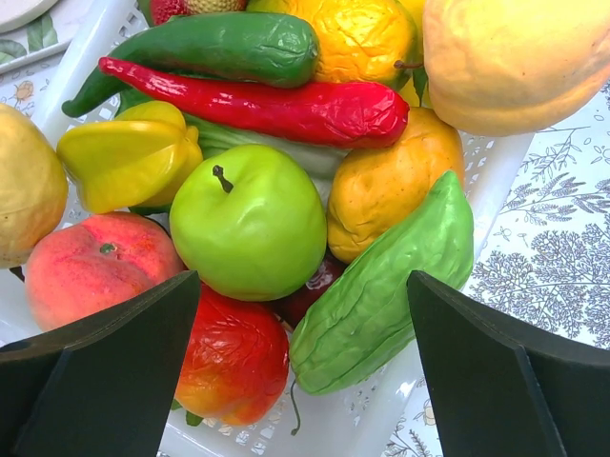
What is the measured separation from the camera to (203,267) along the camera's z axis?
0.175m

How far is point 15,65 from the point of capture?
1.153ft

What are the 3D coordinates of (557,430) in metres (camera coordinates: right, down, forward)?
(0.043, 0.034, 0.063)

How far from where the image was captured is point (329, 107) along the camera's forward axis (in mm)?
173

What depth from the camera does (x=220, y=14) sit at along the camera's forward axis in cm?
17.5

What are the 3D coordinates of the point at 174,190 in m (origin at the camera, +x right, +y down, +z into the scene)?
(-0.070, -0.022, 0.201)

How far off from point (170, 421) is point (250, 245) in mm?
110

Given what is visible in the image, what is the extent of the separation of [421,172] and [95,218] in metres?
0.176

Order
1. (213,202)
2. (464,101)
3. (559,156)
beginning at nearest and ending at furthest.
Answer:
(464,101) → (213,202) → (559,156)

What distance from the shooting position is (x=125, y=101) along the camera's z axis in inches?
8.96

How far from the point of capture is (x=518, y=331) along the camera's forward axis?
3.37 inches

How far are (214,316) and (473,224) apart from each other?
13.0cm

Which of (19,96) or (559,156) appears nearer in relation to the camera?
(559,156)

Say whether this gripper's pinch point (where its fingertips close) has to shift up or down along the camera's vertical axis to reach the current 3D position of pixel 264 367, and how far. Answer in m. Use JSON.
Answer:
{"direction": "down", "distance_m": 0.049}

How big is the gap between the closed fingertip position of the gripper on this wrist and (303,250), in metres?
0.027

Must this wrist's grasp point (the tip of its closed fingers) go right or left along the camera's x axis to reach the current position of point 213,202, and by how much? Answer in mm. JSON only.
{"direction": "left", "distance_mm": 41}

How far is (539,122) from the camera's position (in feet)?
0.502

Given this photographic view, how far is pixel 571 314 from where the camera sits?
10.70 inches

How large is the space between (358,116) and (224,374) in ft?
0.443

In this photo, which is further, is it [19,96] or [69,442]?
[19,96]

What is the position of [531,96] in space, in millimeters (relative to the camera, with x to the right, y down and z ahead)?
(85, -51, 140)

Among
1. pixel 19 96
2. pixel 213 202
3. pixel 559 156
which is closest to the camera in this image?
pixel 213 202

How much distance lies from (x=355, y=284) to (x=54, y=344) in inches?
4.68

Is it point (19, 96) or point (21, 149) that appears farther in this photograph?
point (19, 96)

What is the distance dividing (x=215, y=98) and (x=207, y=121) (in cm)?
1.7

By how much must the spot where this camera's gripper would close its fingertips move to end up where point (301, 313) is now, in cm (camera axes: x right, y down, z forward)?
(-0.1, 2.8, 6.9)

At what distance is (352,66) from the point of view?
0.179 meters
